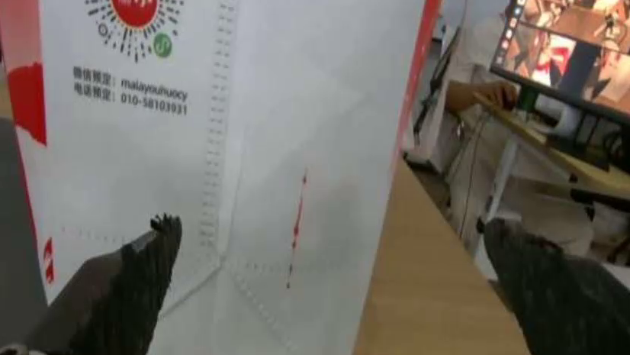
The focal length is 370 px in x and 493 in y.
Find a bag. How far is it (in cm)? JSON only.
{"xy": [220, 91], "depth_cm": 19.4}
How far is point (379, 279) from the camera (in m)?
0.42
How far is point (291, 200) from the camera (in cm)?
21.5
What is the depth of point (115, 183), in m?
0.20
